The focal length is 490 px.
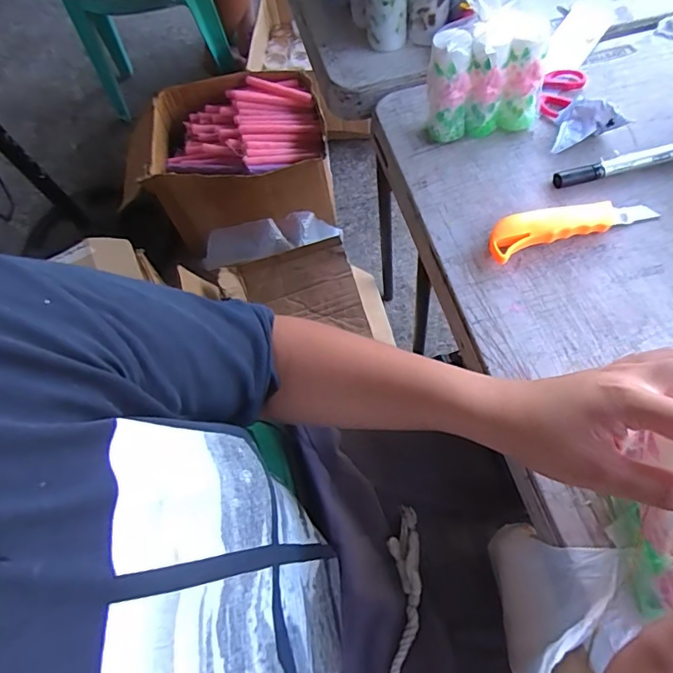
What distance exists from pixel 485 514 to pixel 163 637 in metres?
0.433

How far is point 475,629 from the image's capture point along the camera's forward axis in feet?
1.718

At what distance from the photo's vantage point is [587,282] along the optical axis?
428 mm

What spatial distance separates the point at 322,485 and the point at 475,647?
0.714 ft

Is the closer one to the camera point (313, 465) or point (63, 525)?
point (63, 525)

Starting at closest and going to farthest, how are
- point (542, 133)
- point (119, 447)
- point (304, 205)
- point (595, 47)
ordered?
point (119, 447), point (542, 133), point (595, 47), point (304, 205)

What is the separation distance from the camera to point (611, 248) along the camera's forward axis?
17.29 inches

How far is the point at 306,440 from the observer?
551 millimetres

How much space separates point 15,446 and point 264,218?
1.051m

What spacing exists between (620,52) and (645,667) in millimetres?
635

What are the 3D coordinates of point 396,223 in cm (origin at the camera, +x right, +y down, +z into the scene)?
(17.3, -32.1, 133.8)

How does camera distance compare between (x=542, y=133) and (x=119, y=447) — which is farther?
(x=542, y=133)

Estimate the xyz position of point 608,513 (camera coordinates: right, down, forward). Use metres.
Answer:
(0.200, 0.127, 0.358)

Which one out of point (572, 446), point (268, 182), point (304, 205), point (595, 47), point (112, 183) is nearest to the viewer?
point (572, 446)

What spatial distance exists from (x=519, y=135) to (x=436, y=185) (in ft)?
0.381

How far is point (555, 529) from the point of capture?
1.194 ft

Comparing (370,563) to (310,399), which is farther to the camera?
(370,563)

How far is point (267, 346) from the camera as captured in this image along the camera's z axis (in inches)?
14.49

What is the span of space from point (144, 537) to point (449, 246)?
348mm

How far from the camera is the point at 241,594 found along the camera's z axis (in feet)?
0.907

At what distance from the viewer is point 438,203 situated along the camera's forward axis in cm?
48.3

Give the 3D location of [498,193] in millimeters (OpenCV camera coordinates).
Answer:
(167, -148, 479)

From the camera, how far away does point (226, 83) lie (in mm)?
1234
